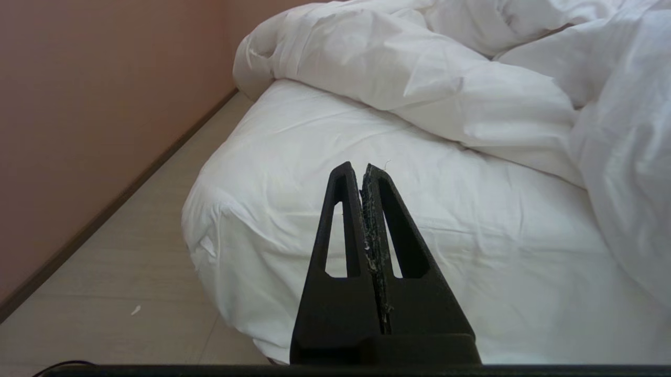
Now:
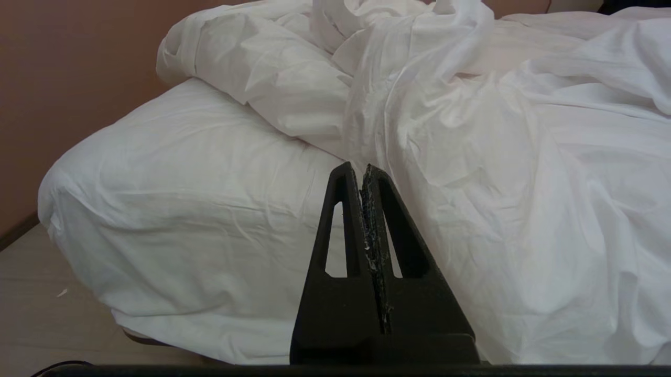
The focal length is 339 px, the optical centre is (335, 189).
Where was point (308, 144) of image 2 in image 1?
[487, 155]
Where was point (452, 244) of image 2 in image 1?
out of view
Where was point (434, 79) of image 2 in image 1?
out of view
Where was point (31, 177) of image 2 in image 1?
[83, 186]
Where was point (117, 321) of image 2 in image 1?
[264, 353]
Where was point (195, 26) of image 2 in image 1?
[305, 24]
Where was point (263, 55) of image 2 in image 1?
[422, 56]
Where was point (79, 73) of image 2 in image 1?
[124, 76]
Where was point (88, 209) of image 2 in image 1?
[256, 233]
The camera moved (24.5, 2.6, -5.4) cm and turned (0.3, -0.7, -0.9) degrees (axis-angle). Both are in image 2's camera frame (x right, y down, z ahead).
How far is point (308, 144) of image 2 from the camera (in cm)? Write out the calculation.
In image 1: (487, 155)
Lens distortion: small
Without the rotation = (487, 155) rotated by (-0.3, 0.7, 0.9) degrees = (492, 159)
Disparity in x = 492 - 308 = 184 px
Pixels from centre = 492 - 335 = 157 px
Depth = (focal length * move right - pixels from centre * move ahead) / disparity = (339 * 24.5 - 157 * (-5.4)) / 184 = (8305.5 - (-847.8)) / 184 = 9153.3 / 184 = 49.7 cm
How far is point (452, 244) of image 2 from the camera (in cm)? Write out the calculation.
In image 1: out of view, so can't triangulate
Depth by eye ≈ 26.8 cm
